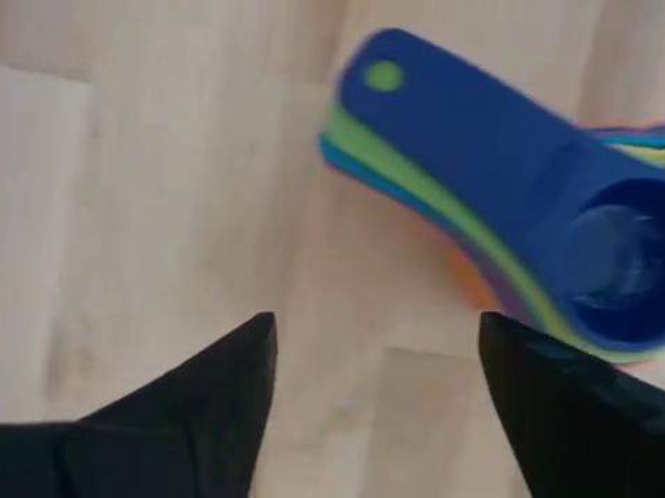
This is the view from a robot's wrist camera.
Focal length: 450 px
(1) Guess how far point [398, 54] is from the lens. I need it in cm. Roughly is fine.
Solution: Approx. 12 centimeters
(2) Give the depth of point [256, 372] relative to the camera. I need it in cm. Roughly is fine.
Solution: Approx. 9 centimeters
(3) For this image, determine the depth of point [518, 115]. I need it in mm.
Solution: Approx. 120 millimeters
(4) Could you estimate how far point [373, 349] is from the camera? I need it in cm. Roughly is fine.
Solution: Approx. 20 centimeters
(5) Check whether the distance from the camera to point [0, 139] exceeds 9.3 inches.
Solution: No
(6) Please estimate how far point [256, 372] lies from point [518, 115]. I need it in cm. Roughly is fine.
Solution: Approx. 10 centimeters
